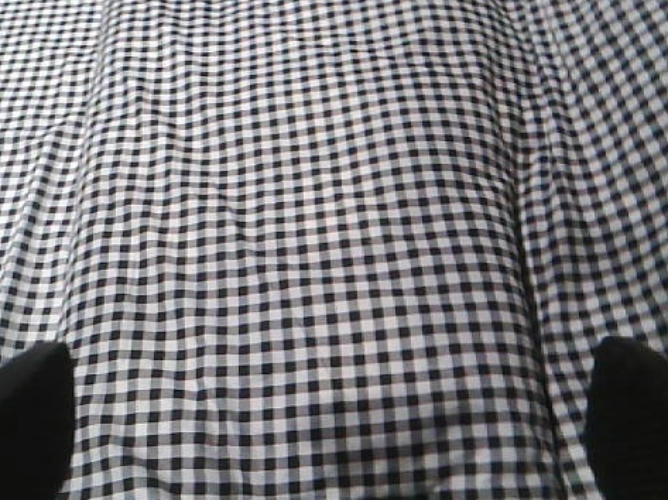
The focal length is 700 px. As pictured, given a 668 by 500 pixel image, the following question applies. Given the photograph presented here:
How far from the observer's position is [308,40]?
30.63 inches

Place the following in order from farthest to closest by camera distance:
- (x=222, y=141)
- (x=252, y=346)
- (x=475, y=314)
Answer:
1. (x=222, y=141)
2. (x=475, y=314)
3. (x=252, y=346)

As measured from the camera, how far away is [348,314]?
0.552 meters

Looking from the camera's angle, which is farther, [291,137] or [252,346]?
[291,137]

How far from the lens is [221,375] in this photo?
0.559 m

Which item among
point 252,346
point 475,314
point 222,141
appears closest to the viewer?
point 252,346

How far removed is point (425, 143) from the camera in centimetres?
66.1

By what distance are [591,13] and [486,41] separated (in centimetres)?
10.9

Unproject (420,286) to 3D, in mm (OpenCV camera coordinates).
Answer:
(69, 29, 558)

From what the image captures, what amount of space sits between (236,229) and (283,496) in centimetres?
23.4

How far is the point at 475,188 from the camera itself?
0.631 meters

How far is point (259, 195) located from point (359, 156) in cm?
10.4

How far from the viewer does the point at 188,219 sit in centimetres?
65.2

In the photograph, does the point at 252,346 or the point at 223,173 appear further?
the point at 223,173

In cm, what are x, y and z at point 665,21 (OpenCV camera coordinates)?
(34.0, -23.4, 70.6)

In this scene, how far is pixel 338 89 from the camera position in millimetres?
730

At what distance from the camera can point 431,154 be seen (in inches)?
25.67

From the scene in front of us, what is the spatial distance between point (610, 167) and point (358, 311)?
0.951 feet

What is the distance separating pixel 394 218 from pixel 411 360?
0.127 meters

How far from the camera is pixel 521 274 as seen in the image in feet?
1.909

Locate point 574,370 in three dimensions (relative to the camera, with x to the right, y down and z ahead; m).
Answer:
(0.228, 0.114, 0.669)

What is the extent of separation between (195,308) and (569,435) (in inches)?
13.67

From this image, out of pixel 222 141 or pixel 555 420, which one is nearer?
pixel 555 420
